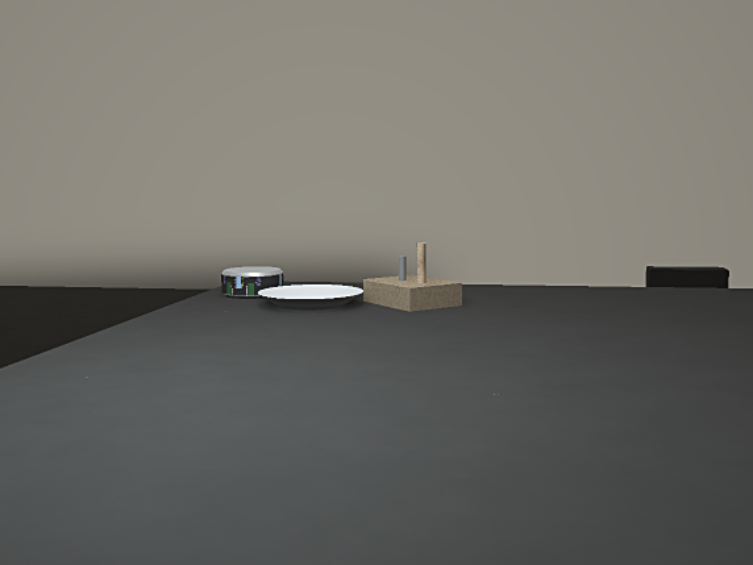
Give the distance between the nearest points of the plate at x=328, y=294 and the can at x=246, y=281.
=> ~1.9 cm
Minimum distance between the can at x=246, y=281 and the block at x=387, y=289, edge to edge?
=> ~12.4 cm
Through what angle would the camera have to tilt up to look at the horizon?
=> ~7°
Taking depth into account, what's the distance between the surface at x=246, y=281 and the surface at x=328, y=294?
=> ~11.0 cm
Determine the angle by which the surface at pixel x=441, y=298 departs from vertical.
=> ~0°
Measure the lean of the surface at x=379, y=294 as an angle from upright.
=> ~0°
